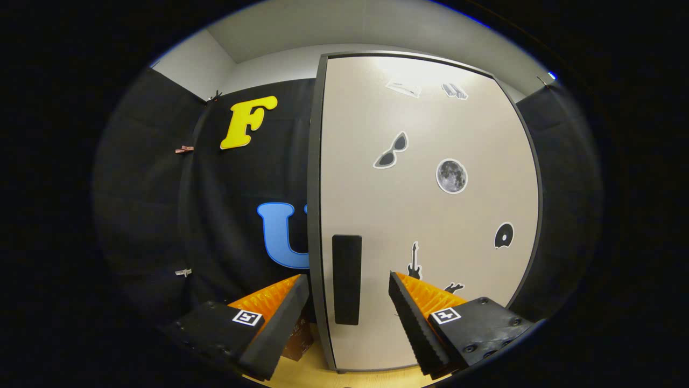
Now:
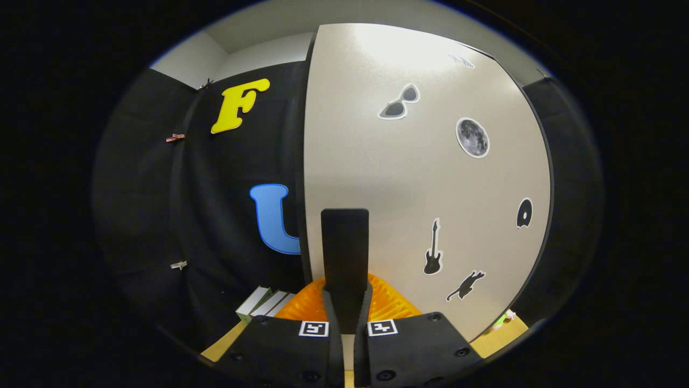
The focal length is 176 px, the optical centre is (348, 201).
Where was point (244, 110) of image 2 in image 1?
[253, 127]
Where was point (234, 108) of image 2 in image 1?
[243, 125]
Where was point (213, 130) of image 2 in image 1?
[222, 146]
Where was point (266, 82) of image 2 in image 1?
[273, 100]
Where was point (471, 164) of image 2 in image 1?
[448, 199]
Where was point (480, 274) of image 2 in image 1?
[459, 285]
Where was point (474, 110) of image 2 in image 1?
[457, 149]
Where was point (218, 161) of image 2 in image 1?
[226, 177]
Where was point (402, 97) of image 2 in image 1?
[394, 146]
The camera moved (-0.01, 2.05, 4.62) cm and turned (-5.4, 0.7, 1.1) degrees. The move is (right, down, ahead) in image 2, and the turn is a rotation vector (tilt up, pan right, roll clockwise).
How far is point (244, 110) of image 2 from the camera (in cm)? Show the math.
Same point in image 1: (253, 127)
Lens distortion: too large to triangulate
Estimated depth ≈ 58.5 cm
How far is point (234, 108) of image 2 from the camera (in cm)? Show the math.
Same point in image 1: (243, 125)
Lens distortion: too large to triangulate
Estimated depth ≈ 58.0 cm
